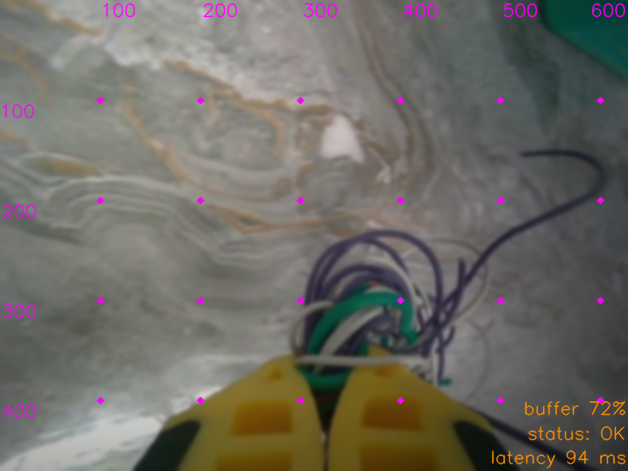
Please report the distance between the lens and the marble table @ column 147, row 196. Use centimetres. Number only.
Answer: 11.0
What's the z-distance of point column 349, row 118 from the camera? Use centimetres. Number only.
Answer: 15.3
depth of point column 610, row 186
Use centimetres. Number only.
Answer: 33.9
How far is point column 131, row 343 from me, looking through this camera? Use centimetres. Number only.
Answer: 11.0
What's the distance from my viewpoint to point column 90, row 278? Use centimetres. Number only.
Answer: 10.2
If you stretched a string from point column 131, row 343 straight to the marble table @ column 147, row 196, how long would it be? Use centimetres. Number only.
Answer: 4.2
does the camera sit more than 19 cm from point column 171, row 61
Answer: no
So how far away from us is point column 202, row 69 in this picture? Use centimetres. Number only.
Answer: 11.7
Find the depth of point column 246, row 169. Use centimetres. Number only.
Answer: 12.8
